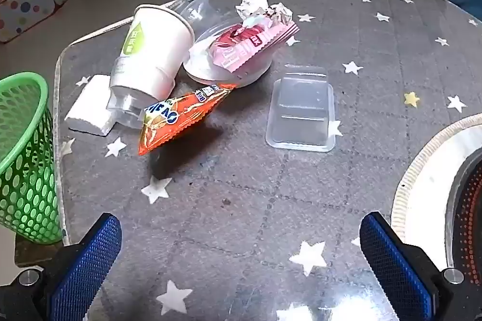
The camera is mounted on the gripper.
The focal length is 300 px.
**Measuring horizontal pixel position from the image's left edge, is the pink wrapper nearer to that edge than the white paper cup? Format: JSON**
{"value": "no"}

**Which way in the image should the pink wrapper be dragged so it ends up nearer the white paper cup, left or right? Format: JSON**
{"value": "left"}

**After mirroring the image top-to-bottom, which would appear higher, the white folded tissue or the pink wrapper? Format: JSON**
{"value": "the white folded tissue"}

